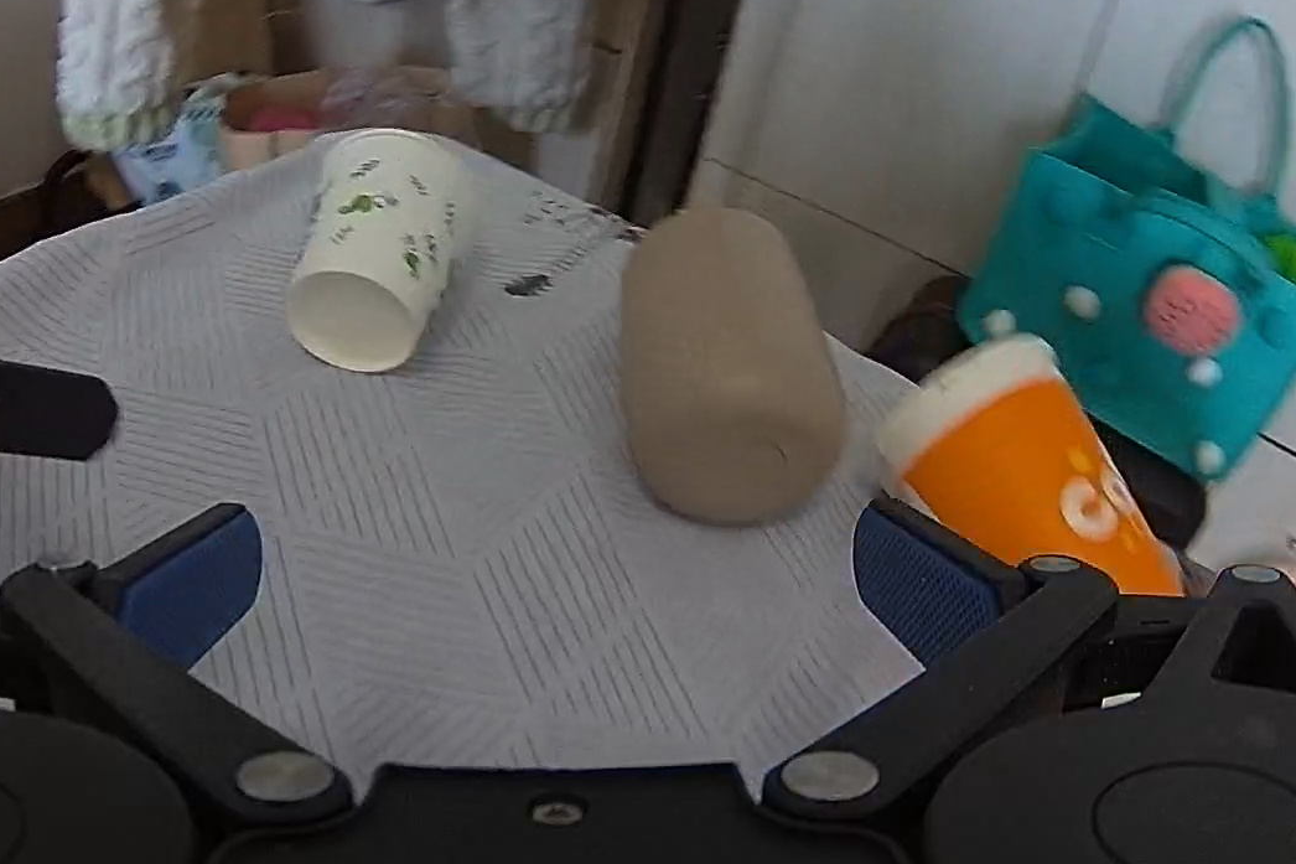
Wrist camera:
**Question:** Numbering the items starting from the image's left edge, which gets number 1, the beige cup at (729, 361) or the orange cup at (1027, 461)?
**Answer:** the beige cup

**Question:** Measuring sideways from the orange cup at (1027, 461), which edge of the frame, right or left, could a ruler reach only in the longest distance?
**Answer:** left

